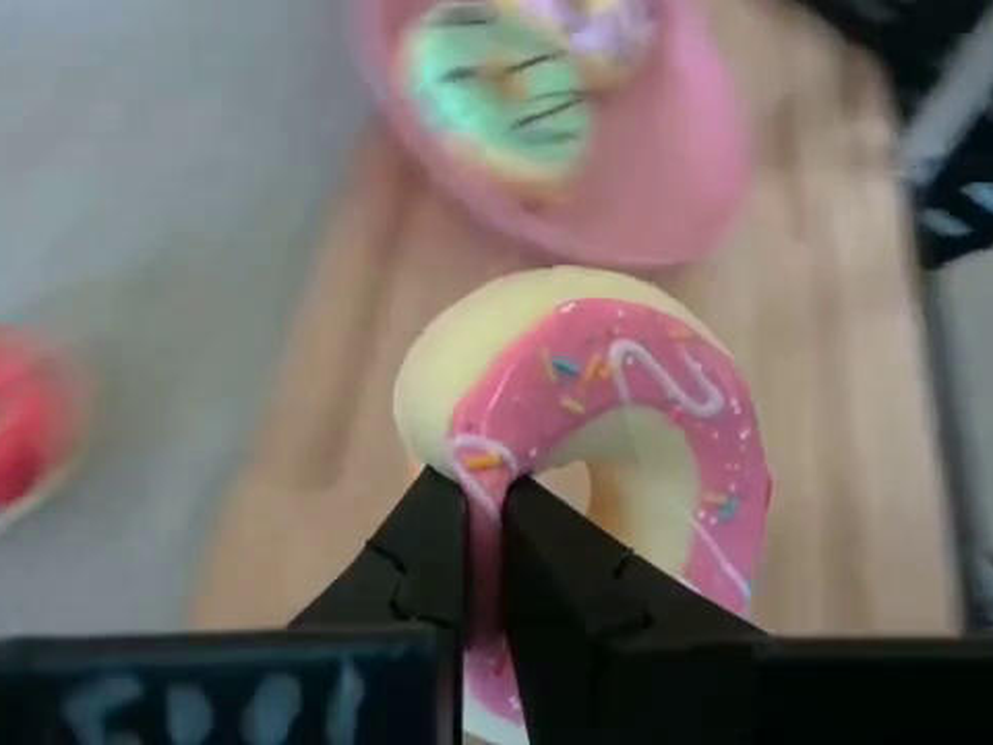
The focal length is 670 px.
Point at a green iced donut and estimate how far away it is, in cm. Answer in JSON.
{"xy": [491, 79], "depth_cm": 26.2}
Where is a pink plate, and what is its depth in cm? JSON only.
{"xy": [642, 218], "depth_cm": 31.0}
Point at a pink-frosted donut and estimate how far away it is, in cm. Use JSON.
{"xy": [565, 371], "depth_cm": 10.9}
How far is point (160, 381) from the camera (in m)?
0.226
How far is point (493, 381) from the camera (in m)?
0.104
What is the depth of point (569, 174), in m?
0.277
